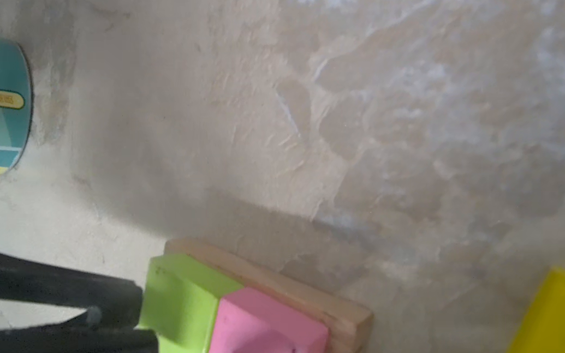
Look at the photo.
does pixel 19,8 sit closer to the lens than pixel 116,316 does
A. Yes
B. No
B. No

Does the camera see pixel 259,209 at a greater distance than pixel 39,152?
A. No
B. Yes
A. No

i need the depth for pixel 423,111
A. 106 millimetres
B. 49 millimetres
A. 106 millimetres

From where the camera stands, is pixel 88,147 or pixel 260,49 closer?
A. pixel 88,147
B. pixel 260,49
B. pixel 260,49

